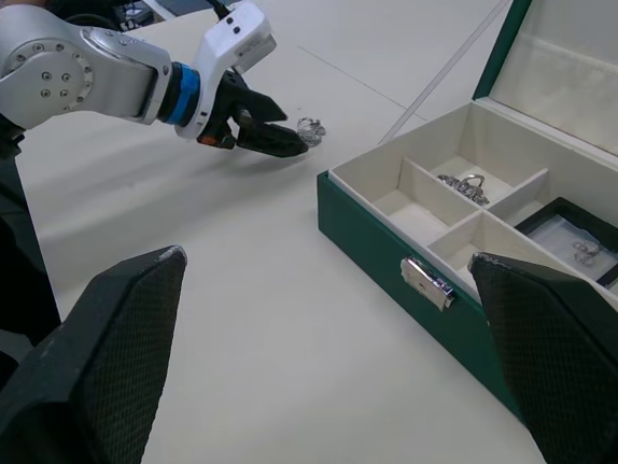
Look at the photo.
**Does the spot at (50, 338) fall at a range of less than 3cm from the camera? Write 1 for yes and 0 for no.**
0

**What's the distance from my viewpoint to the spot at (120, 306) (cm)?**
6.7

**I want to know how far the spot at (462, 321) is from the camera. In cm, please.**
23.9

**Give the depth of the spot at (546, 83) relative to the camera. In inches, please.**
13.1

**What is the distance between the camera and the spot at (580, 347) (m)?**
0.066

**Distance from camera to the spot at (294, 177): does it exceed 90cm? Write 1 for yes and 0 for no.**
0

